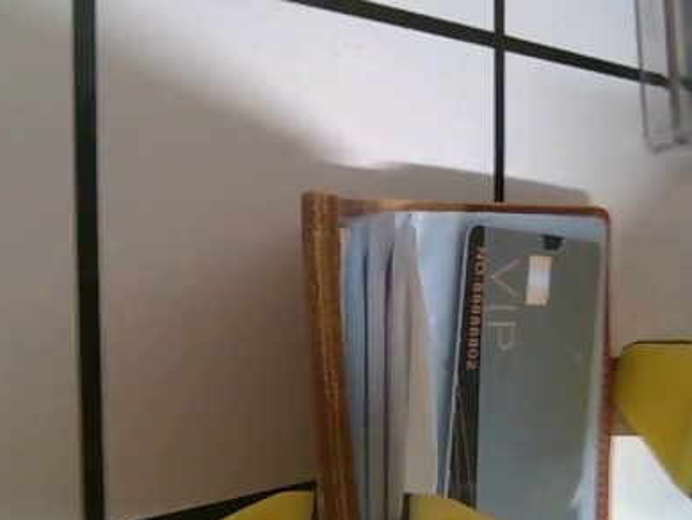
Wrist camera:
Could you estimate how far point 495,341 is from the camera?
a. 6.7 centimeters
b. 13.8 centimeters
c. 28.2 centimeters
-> b. 13.8 centimeters
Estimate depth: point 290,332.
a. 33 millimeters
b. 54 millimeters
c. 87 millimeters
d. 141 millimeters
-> d. 141 millimeters
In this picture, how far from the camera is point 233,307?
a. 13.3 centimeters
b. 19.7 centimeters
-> a. 13.3 centimeters
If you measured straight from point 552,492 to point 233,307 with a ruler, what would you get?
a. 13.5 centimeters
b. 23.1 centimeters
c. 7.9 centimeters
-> c. 7.9 centimeters
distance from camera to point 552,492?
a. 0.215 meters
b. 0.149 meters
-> b. 0.149 meters
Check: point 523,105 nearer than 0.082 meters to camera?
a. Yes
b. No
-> b. No
